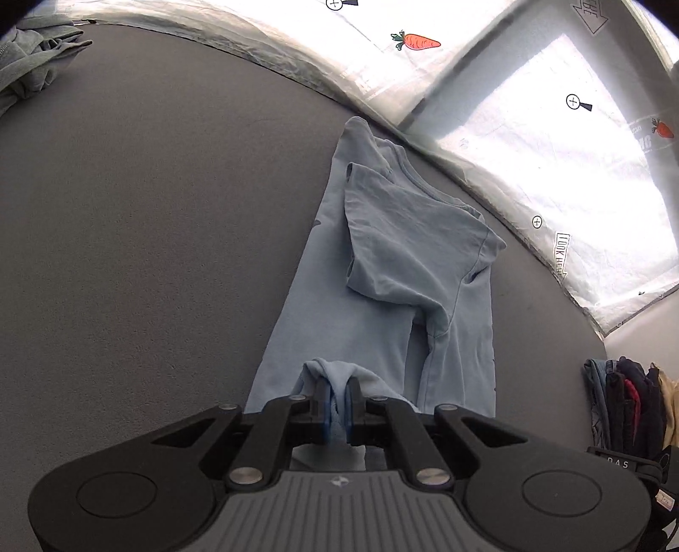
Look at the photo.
The real-world distance between the light blue T-shirt located at (x=382, y=271) and the grey table located at (x=149, y=233) is approximately 19.9 cm.
As far as I can tell, the grey table located at (x=149, y=233) is 20.7 cm from the camera.
In this image, the depth of the light blue T-shirt located at (x=382, y=271) is roughly 27.7 cm.
The spot at (x=100, y=388) lies at a distance from the spot at (x=284, y=116) of about 37.4 cm.
From where the picture was taken, the spot at (x=175, y=434) is about 7.7 cm away.
From where the picture was taken, the spot at (x=374, y=333) is about 26.3 cm away.
The distance between the lens and the spot at (x=284, y=116) is 35.6 cm.
